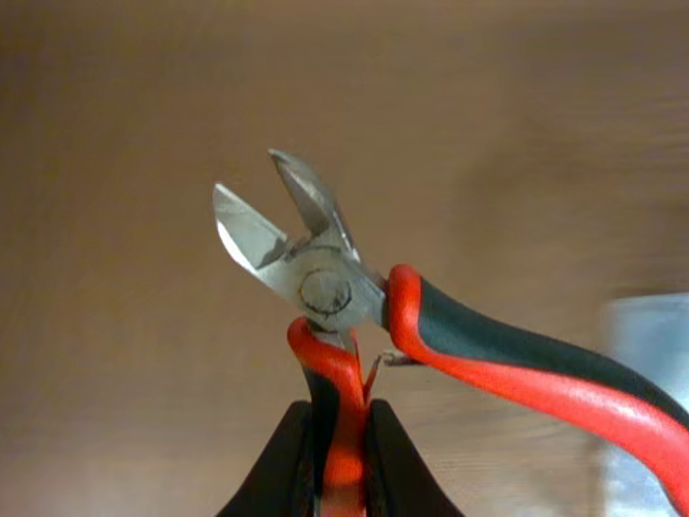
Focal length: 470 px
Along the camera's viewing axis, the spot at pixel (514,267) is 30cm out.
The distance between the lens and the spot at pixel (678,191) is 31cm.
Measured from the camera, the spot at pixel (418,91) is 31cm away.
